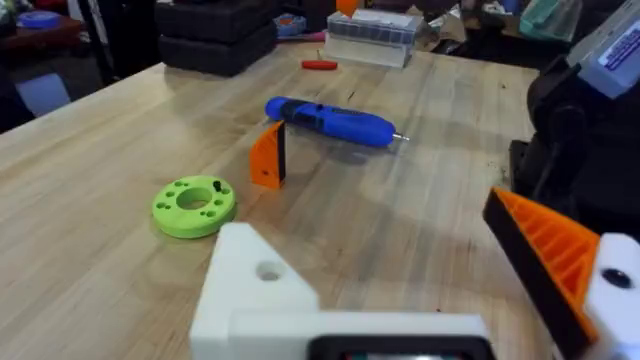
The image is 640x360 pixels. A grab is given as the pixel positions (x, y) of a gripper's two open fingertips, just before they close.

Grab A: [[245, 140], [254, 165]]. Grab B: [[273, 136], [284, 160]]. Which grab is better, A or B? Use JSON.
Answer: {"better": "B", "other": "misses"}

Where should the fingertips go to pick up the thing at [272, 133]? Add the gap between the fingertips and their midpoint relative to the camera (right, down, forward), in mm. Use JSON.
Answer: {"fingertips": [[242, 157], [297, 137]], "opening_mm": 76, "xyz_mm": [-54, -43, 429]}

